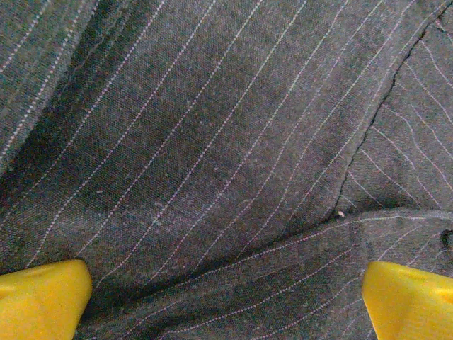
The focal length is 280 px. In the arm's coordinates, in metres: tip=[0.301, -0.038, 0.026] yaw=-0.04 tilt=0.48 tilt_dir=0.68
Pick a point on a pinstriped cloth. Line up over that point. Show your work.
Pinstriped cloth: pixel (212, 142)
Spot straight below the gripper: (212, 259)
Gap right in the picture ≈ 0.000 m
Gap up in the picture ≈ 0.043 m
Picture right, in the arm's axes = (cos(yaw), sin(yaw)) = (cos(-0.04), sin(-0.04)) = (0.999, -0.040)
Picture up, in the arm's axes = (-sin(yaw), cos(yaw)) = (0.040, 0.999)
Move = gap right · picture right + gap up · picture up = 0.000 · (0.999, -0.040) + 0.043 · (0.040, 0.999) = (0.002, 0.043) m
Goal = tip + move = (0.301, -0.038) + (0.002, 0.043) = (0.303, 0.005) m
Length of the move = √(0.002² + 0.043²) = 0.043 m
Lined up to begin with (within 0.02 m)? 0.043 ≥ 0.02, so no
